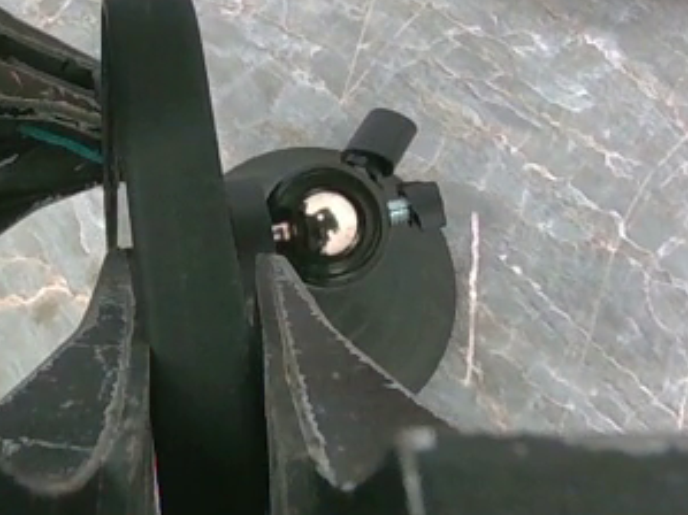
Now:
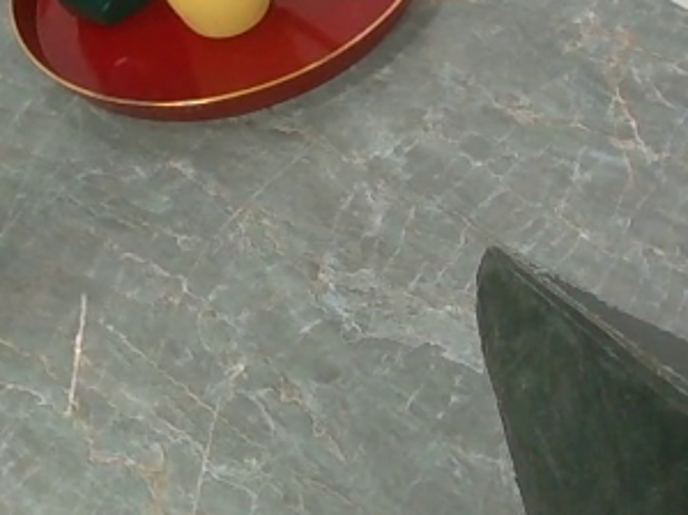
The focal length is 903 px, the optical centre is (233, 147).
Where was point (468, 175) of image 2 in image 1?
out of view
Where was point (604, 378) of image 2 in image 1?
on the gripper
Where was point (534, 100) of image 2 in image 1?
out of view
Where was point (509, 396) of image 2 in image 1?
on the gripper
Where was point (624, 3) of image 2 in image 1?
out of view
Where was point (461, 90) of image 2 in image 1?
out of view
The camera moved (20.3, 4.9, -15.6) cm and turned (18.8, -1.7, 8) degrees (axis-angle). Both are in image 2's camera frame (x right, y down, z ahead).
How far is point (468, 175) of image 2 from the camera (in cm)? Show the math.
In image 1: out of view, so can't triangulate
Estimated depth ≈ 48.5 cm
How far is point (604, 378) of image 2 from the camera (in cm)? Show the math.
In image 1: it moves with the camera, so can't triangulate
Estimated depth ≈ 10.0 cm
